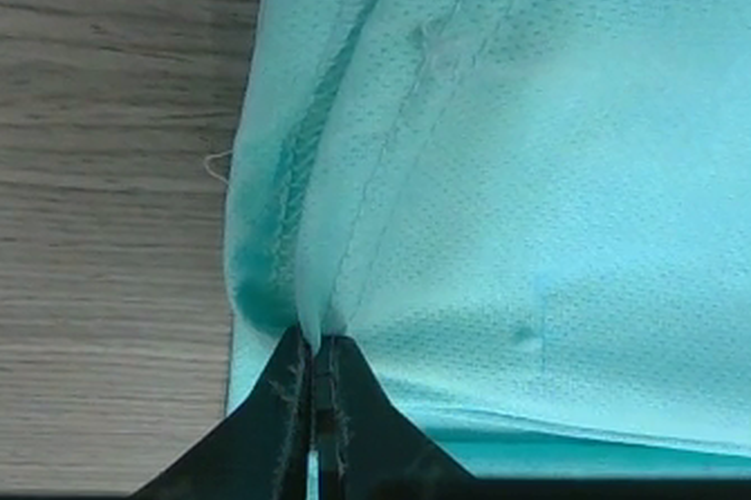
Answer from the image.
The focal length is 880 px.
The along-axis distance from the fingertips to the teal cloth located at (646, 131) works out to 17 mm.
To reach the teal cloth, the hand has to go right.
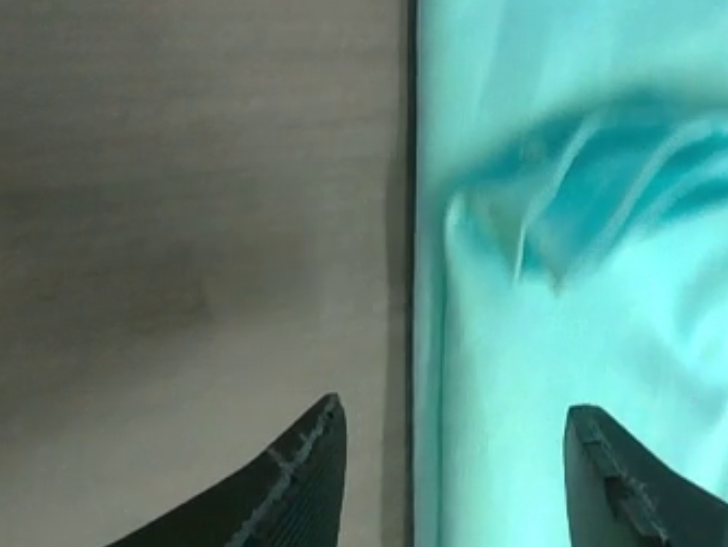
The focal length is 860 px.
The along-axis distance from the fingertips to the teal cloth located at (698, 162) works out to 72 mm.
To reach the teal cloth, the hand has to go right.
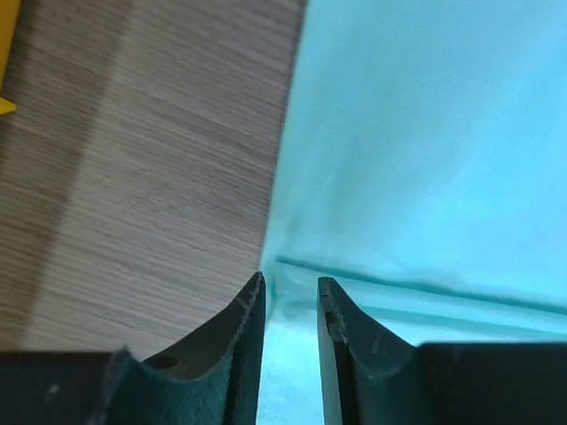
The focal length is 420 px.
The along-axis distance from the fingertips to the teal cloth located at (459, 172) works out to 45 mm.
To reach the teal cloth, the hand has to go right.
